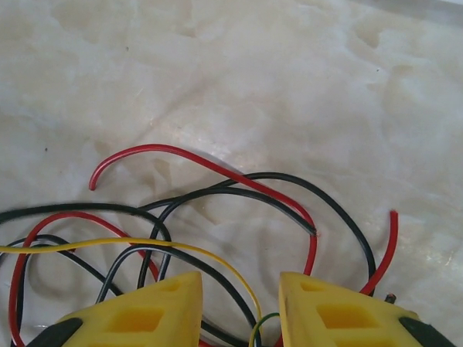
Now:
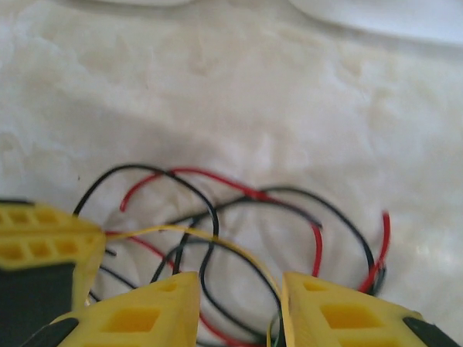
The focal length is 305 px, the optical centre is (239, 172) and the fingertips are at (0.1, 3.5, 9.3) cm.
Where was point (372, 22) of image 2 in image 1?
out of view
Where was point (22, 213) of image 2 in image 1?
out of view
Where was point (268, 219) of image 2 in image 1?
[256, 212]
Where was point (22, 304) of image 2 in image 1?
out of view
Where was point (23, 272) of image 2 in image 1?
out of view
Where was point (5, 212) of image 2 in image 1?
out of view
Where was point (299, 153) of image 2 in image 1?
[297, 136]
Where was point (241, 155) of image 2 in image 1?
[230, 135]
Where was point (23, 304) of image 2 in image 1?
out of view
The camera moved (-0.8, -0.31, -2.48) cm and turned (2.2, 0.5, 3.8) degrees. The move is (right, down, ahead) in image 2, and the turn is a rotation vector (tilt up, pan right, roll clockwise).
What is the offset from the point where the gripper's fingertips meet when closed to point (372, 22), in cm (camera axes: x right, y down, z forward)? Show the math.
Match in image 1: out of view, so can't triangulate
Estimated depth ≈ 15.5 cm
Right of the camera ≈ 6.9 cm
Down from the camera ≈ -7.7 cm
Offset = (right, down, depth) - fingertips = (6.9, -7.7, 15.5) - (0.1, 3.5, 9.3) = (6.8, -11.2, 6.2) cm
Between the fingers? no
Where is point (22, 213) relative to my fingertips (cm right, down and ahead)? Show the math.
Match in image 1: out of view, so can't triangulate
Estimated depth ≈ 14.3 cm
Right of the camera = (x - centre x) · depth / focal length = (22 - 239) · 14.3 / 305 = -10.2 cm
Down from the camera = (y - centre y) · depth / focal length = (213 - 172) · 14.3 / 305 = 1.9 cm
Offset = (right, down, depth) - fingertips = (-10.2, 1.9, 14.3) - (0.1, 3.5, 9.3) = (-10.3, -1.6, 5.0) cm
Between the fingers? no
